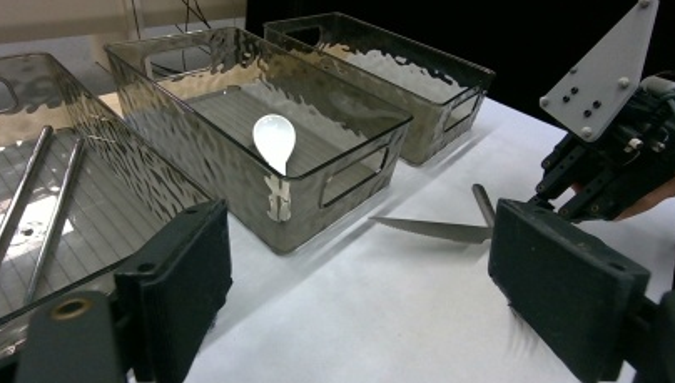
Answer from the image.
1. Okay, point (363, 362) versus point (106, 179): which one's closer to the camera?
point (363, 362)
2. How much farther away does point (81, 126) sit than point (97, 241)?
7.2 cm
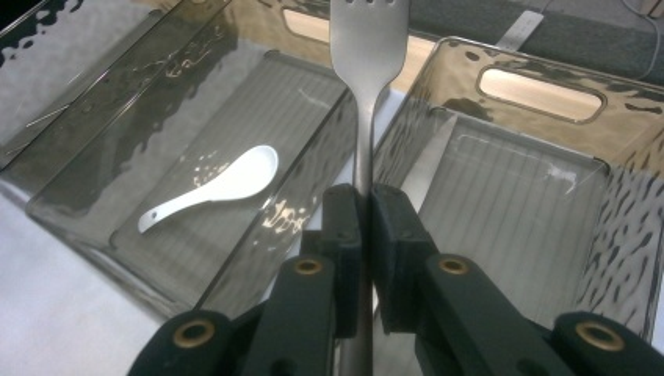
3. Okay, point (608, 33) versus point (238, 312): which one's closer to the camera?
point (238, 312)
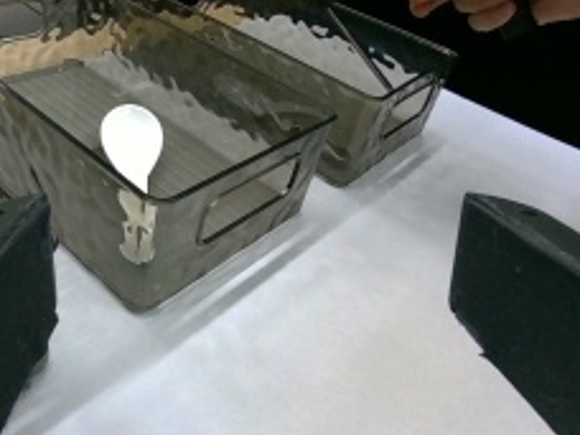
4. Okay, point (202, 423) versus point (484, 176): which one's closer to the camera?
point (202, 423)
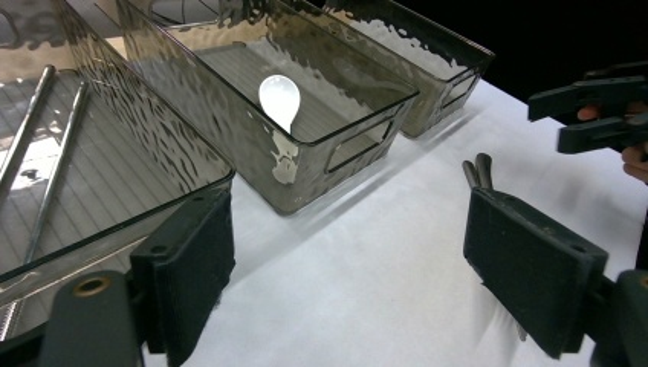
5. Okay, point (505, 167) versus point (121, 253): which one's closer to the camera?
point (121, 253)
